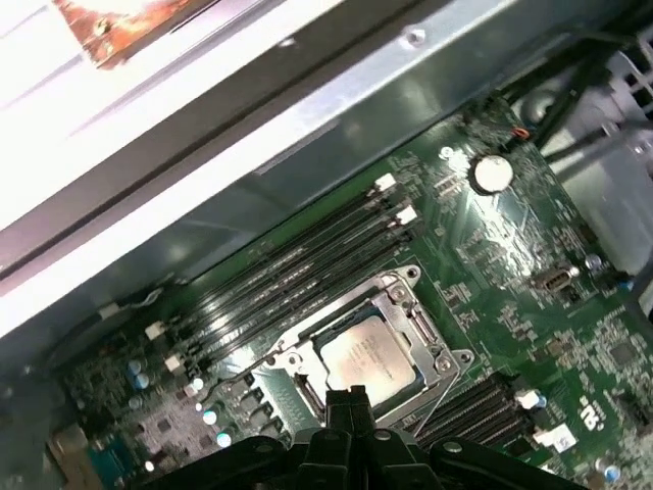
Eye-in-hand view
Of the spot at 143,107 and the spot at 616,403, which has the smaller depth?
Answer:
spot at 616,403
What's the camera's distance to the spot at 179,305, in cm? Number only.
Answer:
23
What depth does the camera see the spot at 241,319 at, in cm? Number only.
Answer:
23
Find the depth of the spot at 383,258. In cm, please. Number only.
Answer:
22
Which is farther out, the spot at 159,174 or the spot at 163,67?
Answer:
spot at 163,67
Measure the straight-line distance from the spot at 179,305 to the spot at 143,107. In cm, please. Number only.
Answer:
13
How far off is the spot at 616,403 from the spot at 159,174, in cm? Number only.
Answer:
26
